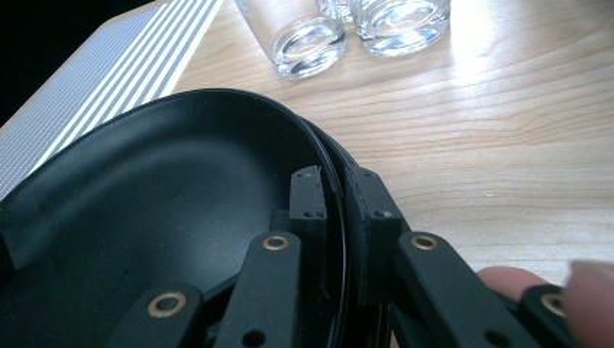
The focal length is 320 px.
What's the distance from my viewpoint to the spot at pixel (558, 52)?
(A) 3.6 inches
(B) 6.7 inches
B
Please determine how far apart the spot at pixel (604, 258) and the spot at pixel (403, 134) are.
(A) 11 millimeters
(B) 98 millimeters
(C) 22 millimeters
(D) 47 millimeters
B
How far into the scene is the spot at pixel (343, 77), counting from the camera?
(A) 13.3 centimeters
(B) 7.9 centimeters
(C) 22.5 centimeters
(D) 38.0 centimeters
C
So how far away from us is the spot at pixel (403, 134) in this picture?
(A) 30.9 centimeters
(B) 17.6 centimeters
B
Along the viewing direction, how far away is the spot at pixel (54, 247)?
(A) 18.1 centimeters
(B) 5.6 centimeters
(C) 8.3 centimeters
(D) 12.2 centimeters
A
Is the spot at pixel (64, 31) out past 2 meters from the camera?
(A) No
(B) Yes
A
